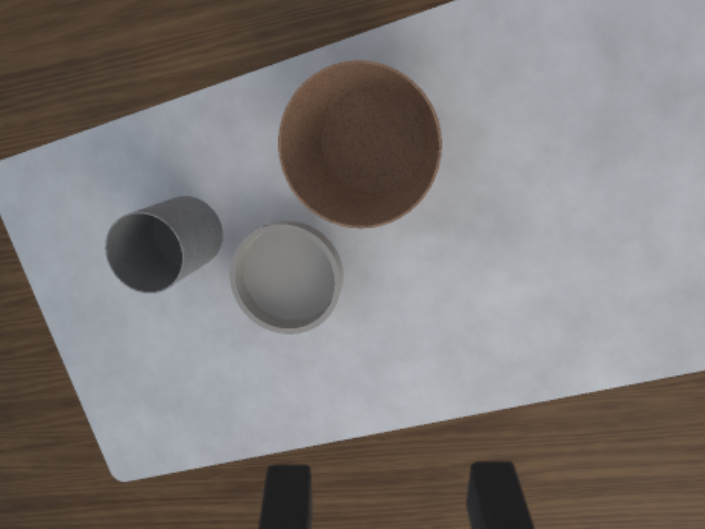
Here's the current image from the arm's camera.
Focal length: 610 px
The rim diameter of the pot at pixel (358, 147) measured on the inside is 11.0 centimetres.
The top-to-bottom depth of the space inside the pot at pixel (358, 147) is 7.0 centimetres.
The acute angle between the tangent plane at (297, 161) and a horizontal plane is 82 deg.
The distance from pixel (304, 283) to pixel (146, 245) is 13.9 centimetres.
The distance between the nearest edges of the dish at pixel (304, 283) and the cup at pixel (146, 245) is 1.8 centimetres.
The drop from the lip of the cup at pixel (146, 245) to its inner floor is 7.1 centimetres.
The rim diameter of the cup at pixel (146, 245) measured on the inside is 6.1 centimetres.
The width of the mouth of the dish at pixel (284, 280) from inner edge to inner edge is 8.6 centimetres.
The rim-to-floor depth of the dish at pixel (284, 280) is 1.8 centimetres.
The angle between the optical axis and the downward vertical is 18 deg.
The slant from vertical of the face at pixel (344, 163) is 90 deg.
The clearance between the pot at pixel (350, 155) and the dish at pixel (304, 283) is 3.6 centimetres.
